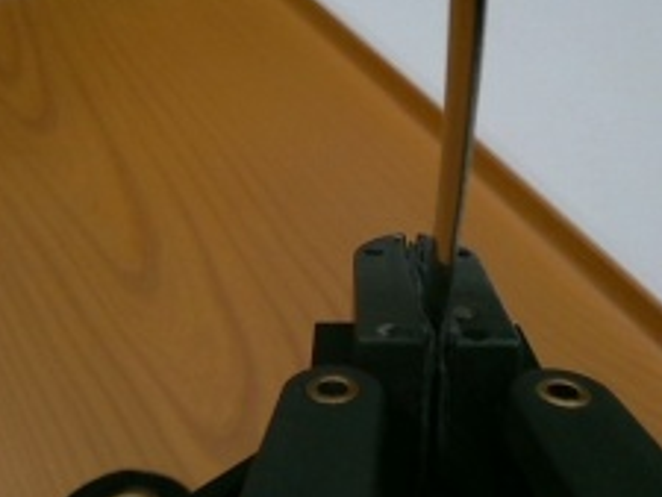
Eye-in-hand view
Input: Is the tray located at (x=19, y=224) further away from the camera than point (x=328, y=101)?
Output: No.
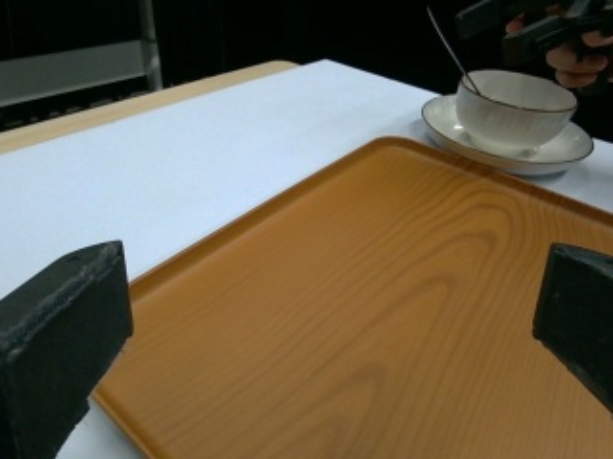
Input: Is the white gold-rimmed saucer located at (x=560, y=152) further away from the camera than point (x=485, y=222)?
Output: Yes.
